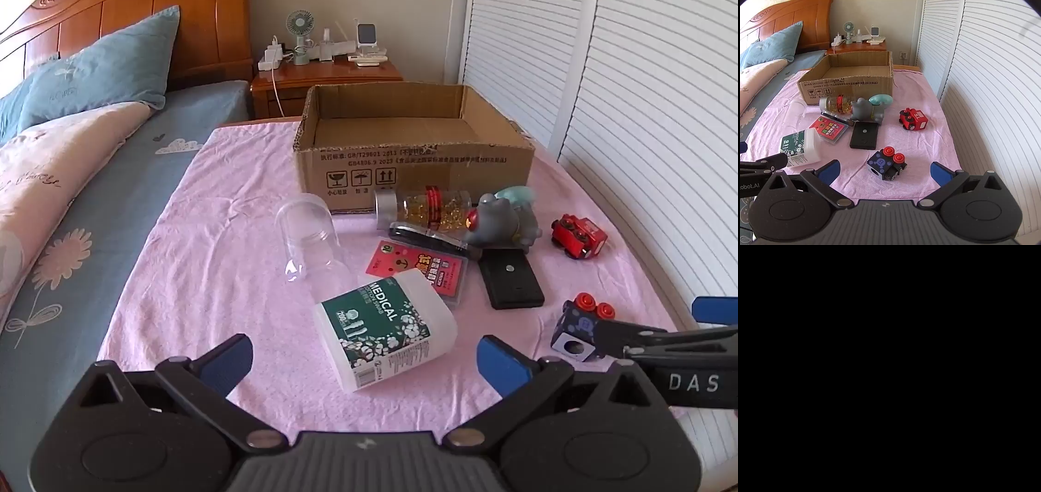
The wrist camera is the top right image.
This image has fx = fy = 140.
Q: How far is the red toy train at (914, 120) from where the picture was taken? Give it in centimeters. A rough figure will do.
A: Approx. 29 cm.
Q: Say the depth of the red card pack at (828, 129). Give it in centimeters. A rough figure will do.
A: Approx. 28 cm.
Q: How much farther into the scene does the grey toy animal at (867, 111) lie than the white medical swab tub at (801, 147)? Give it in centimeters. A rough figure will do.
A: Approx. 7 cm.
